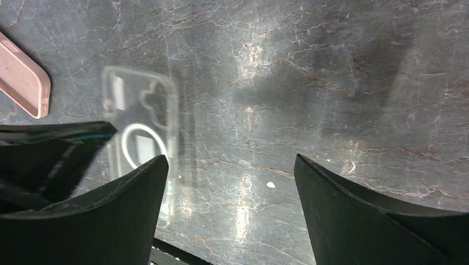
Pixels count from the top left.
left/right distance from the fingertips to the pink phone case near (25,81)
left 249mm
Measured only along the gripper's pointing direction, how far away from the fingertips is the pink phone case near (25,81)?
150mm
